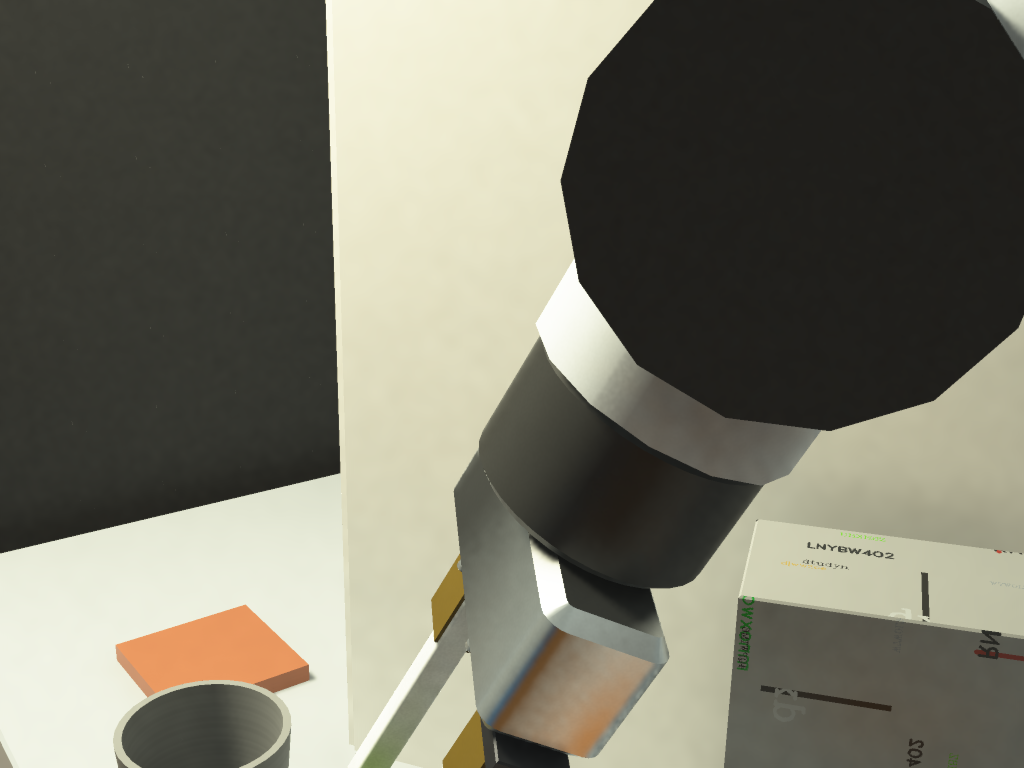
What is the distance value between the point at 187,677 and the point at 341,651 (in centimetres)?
8.7

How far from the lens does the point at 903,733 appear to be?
0.458 metres

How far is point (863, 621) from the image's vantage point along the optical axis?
1.470ft

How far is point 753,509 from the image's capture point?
546mm

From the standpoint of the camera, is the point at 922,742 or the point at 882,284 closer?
the point at 882,284

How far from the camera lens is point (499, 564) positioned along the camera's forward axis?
35.3cm

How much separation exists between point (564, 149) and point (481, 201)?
0.042 meters

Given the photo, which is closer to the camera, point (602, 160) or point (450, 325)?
point (602, 160)

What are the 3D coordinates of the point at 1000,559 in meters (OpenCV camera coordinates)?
(0.176, 0.063, 0.485)

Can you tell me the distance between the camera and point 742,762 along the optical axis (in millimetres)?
479

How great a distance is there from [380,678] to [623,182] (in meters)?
0.419

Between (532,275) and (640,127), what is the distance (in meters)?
0.276

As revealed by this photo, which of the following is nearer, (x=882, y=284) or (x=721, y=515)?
(x=882, y=284)

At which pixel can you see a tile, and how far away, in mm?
(213, 654), 726 mm

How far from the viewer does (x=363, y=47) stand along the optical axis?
541 millimetres

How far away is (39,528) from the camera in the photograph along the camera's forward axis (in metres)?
0.889

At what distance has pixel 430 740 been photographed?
2.117 ft

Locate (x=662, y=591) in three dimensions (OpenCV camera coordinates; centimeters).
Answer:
(6.4, 8.8, 57.3)
